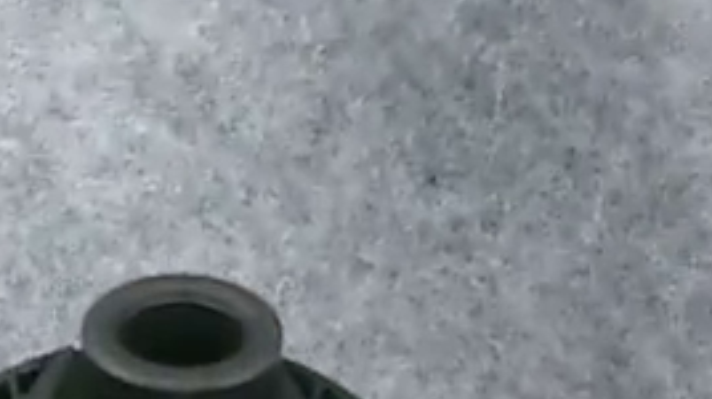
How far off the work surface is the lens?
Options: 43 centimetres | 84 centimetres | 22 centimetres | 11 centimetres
22 centimetres
